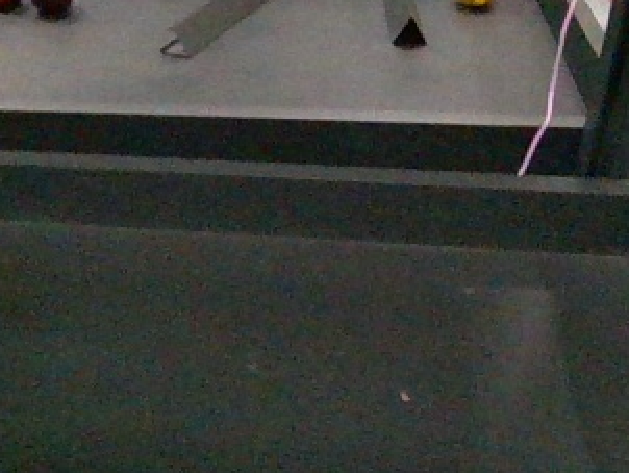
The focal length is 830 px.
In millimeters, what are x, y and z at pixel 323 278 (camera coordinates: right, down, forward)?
(7, 38, 771)

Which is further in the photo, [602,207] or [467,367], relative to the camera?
[602,207]

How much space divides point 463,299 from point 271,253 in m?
0.184

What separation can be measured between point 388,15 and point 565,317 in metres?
0.698

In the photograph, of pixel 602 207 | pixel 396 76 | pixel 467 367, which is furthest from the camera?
pixel 396 76

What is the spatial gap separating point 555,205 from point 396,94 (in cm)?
35.0

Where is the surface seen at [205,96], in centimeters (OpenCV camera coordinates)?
(-14.3, -18.2, 107.2)

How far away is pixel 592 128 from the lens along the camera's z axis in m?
0.828

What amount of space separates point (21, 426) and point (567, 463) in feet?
1.313

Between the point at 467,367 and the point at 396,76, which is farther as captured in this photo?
the point at 396,76

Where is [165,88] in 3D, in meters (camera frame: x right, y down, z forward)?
(-0.199, -0.197, 1.090)

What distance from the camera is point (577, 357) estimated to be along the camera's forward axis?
69.5 centimetres

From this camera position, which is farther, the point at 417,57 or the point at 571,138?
the point at 417,57

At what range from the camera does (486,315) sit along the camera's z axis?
736 millimetres

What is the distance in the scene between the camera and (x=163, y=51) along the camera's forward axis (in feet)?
3.919

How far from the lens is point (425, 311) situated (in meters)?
0.739

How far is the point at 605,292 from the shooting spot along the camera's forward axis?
76.3cm

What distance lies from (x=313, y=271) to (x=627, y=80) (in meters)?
0.332

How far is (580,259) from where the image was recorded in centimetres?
80.3

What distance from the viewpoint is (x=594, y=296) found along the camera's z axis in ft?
2.485

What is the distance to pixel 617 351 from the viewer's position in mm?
703

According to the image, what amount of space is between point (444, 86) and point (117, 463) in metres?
0.691

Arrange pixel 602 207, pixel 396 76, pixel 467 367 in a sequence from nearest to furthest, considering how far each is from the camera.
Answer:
pixel 467 367
pixel 602 207
pixel 396 76
